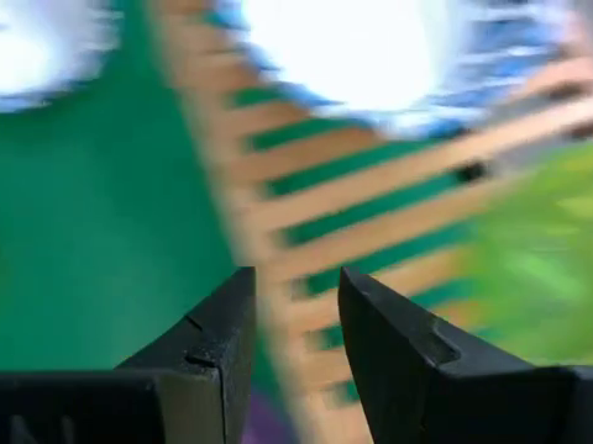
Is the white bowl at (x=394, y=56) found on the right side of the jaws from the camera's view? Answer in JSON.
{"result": true}
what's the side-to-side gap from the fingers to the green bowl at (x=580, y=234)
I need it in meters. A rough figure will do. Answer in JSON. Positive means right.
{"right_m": 0.14}
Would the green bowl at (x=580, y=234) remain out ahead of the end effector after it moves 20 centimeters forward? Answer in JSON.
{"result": false}
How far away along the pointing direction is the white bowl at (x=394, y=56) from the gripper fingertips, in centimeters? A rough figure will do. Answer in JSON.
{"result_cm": 15}
